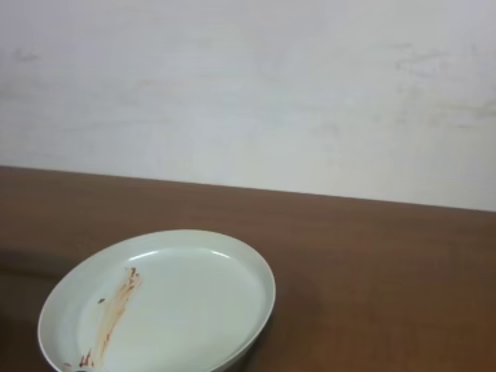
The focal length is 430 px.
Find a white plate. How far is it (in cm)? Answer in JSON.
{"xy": [155, 314], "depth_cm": 37.1}
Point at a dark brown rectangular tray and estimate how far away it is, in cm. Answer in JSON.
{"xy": [4, 280], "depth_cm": 42.4}
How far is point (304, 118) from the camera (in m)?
0.585
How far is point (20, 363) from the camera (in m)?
0.328
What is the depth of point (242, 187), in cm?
65.1
